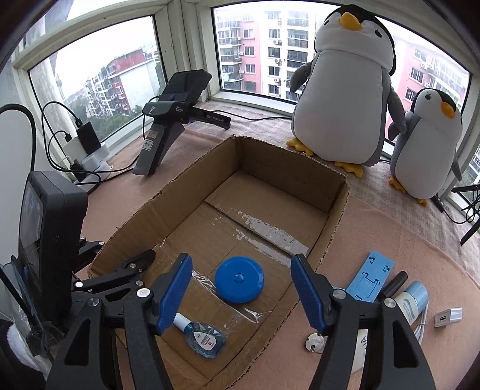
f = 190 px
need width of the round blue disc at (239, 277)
about 4.9 centimetres

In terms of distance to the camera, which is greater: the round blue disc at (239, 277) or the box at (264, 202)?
the box

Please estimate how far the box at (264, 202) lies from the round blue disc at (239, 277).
about 10.8 centimetres

